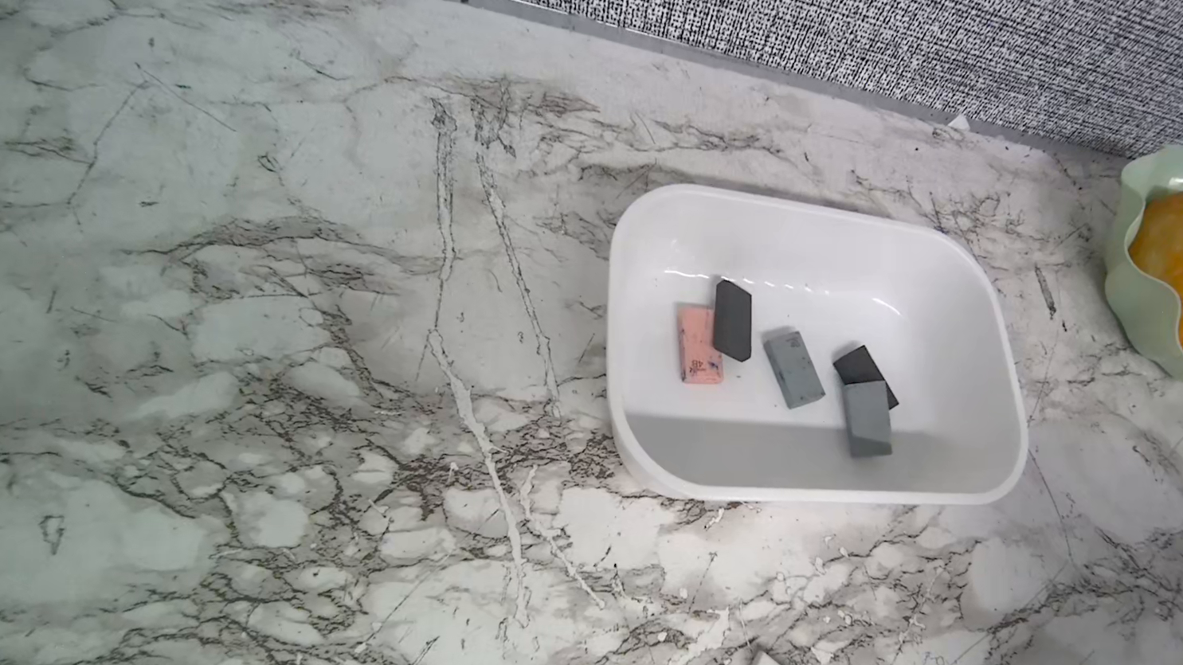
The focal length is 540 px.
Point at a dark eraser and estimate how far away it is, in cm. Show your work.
Location: (735, 303)
Endpoints: (731, 357), (735, 283)
Size in pixels = √((735 − 731)² + (357 − 283)²) = 74 px
Actual size ≈ 4.5 cm
Distance from the camera = focal length × actual size / size in pixels = 540 × 4.5 / 74 = 32.8 cm
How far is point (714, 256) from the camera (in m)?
0.333
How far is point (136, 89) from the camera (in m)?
0.287
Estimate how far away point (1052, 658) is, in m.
0.335
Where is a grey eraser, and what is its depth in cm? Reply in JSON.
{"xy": [789, 356], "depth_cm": 33.6}
